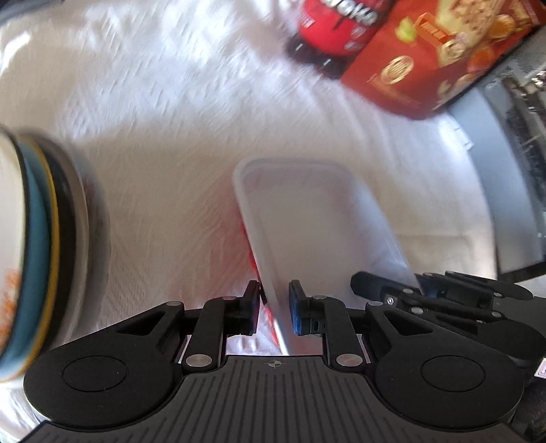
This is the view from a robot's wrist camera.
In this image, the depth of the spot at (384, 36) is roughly 23.3 cm.
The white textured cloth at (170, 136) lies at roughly 19.4 cm from the camera.
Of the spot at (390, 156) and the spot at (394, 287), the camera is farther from the spot at (390, 156).
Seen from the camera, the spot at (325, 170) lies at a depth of 20.4 cm.
